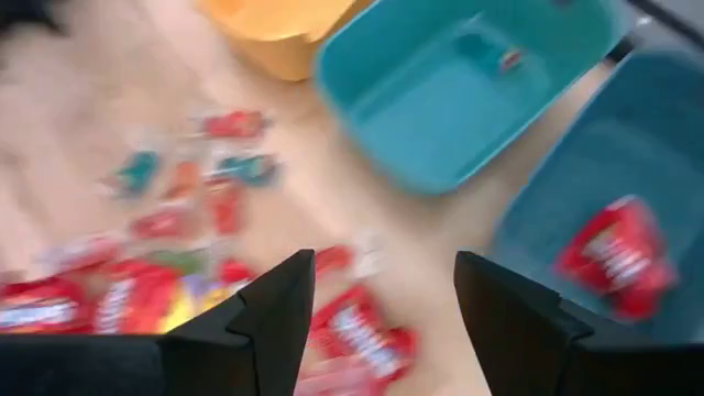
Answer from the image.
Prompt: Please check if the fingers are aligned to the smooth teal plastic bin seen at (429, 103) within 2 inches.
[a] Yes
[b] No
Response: [b] No

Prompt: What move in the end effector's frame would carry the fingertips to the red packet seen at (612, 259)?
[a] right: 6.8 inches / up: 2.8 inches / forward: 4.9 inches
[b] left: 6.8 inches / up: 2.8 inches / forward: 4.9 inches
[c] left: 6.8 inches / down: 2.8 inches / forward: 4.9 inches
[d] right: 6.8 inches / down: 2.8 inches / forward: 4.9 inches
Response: [d] right: 6.8 inches / down: 2.8 inches / forward: 4.9 inches

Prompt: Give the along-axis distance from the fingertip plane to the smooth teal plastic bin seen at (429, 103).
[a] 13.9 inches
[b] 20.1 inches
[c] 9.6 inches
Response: [c] 9.6 inches

